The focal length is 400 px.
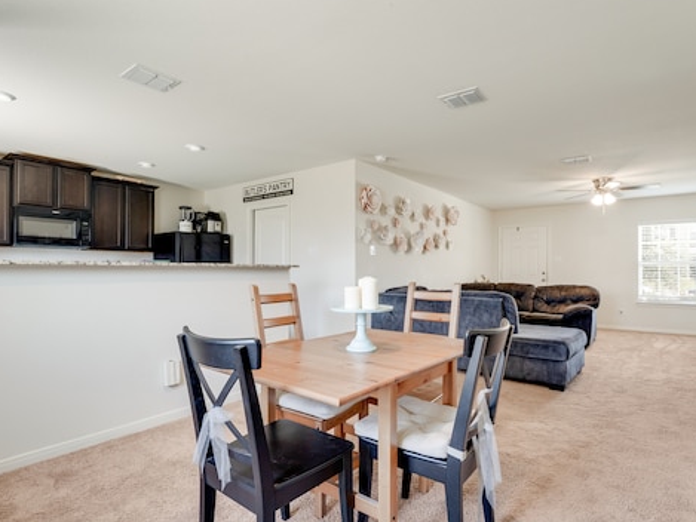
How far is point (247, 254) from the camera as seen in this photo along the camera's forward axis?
5.74 metres

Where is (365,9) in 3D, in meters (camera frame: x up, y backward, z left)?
(1.19, -1.91, -0.08)

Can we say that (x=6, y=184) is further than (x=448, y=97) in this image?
Yes

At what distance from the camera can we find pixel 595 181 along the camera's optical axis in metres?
5.43

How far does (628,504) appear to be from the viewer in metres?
1.80

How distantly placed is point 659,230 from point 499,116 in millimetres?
5464

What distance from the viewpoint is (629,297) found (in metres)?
6.91

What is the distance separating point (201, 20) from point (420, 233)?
4.19 metres

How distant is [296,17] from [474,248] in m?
6.26

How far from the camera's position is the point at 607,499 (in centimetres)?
185

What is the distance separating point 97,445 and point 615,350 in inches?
231

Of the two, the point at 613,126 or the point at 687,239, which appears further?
the point at 687,239

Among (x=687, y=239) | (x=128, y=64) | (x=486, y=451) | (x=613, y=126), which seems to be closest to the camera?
(x=486, y=451)

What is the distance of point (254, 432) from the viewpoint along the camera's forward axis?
3.70ft

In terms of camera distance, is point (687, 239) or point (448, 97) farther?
point (687, 239)

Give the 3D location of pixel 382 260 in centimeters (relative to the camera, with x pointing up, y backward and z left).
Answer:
(0, -490, -42)

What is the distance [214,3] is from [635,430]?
3.57 metres

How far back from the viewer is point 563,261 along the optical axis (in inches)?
296

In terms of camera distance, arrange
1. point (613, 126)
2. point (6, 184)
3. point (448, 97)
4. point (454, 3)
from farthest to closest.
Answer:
point (6, 184) → point (613, 126) → point (448, 97) → point (454, 3)

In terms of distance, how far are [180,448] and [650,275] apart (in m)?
7.70

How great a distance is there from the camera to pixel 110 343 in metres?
2.52

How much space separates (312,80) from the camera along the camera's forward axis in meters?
2.63

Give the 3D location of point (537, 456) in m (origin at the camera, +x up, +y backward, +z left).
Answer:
(-1.14, -2.28, -1.11)
